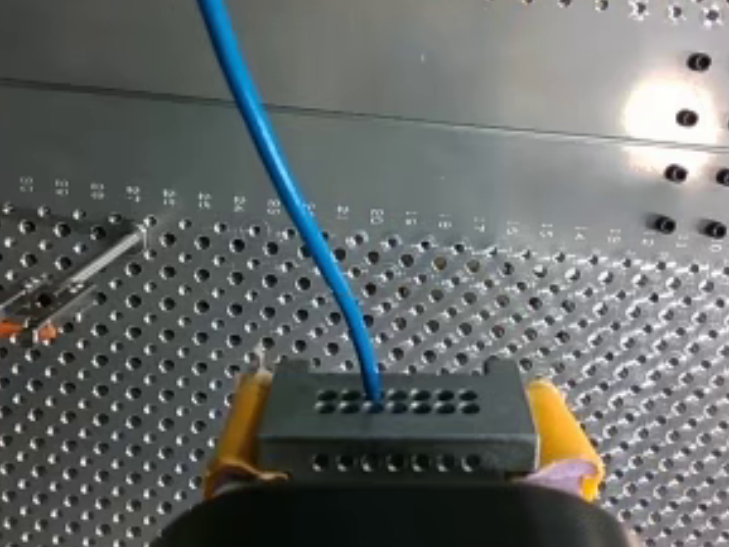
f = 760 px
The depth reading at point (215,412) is 19.0 inches.
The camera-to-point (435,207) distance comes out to 17.3 inches.
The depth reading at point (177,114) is 16.9 inches.
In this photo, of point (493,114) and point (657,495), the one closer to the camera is point (493,114).
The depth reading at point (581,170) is 17.0 inches.
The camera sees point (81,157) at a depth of 17.2 inches.
